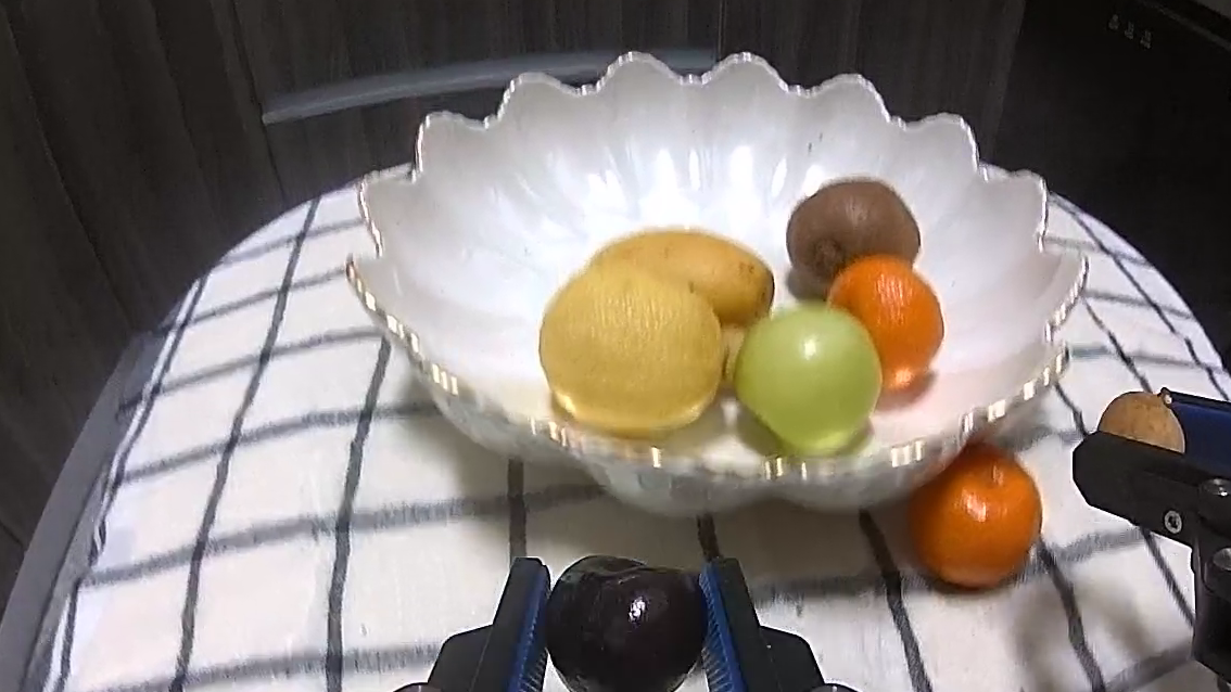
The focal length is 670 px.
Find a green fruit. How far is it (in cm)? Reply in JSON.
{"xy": [809, 363], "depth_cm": 19.8}
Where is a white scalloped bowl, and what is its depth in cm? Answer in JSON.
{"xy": [508, 202], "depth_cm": 31.0}
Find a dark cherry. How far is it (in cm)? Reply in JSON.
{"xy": [622, 623], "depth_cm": 10.2}
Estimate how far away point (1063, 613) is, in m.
0.182
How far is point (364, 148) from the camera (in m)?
0.774
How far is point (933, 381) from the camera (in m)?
0.241
